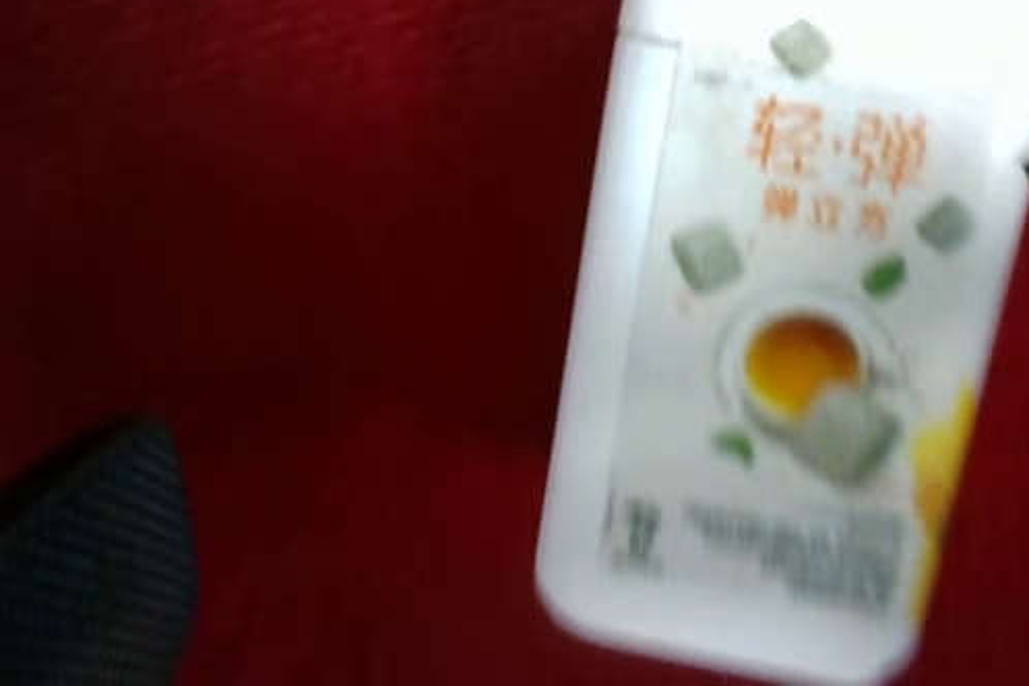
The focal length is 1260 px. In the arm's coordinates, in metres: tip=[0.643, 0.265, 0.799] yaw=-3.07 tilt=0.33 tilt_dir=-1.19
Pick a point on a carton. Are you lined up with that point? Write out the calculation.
Carton: at (806, 294)
Spot straight below the gripper: (710, 465)
Gap right in the picture ~ 0.010 m
Gap up in the picture ~ 0.017 m
Picture right, in the arm's axes = (cos(yaw), sin(yaw)) = (cos(-3.07), sin(-3.07)) = (-0.997, -0.072)
Picture up, in the arm's axes = (-sin(yaw), cos(yaw)) = (0.072, -0.997)
Move = gap right * picture right + gap up * picture up = 0.010 * (-0.997, -0.072) + 0.017 * (0.072, -0.997) = (-0.009, -0.018) m
New position = tip + move = (0.643, 0.265) + (-0.009, -0.018) = (0.634, 0.247) m
Length of the move = sqrt((-0.009)**2 + (-0.018)**2) = 0.02012 m
Lined up (within 0.02 m)? 0.02012 >= 0.02, so no
